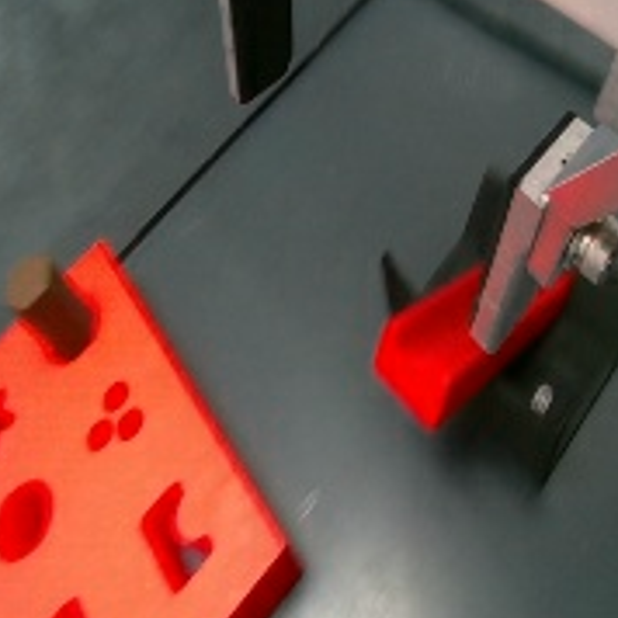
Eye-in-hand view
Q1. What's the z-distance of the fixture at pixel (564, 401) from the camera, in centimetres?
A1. 32.8 centimetres

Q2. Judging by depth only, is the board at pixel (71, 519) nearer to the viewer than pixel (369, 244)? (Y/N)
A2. Y

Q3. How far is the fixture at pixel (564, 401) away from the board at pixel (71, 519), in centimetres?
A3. 30.2 centimetres

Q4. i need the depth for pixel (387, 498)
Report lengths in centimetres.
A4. 33.9 centimetres

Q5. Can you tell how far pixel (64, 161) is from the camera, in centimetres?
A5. 43.8 centimetres

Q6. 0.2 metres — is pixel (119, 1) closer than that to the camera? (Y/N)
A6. N

